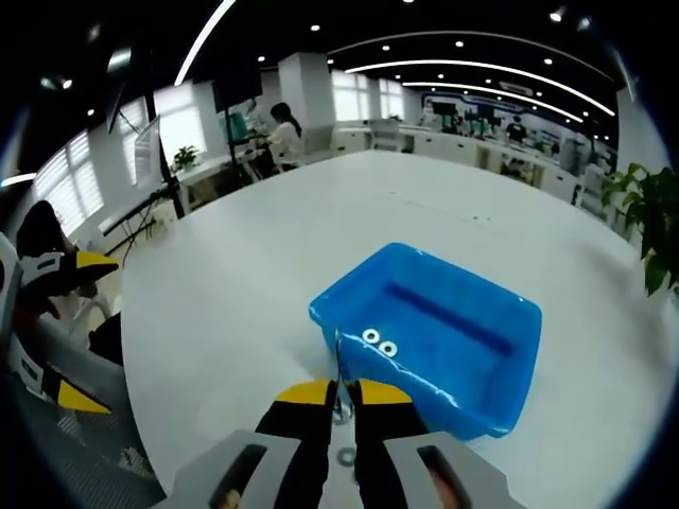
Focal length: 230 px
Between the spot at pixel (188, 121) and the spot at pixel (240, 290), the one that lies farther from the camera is the spot at pixel (188, 121).
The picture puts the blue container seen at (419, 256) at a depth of twenty-one centimetres.
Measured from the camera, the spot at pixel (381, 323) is twenty-one centimetres away.
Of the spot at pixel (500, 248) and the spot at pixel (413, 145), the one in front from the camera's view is the spot at pixel (500, 248).
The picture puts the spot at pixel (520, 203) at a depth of forty-five centimetres.
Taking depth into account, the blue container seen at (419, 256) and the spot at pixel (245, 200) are fifty-two centimetres apart.
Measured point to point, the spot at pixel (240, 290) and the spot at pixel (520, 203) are sixty-eight centimetres apart.
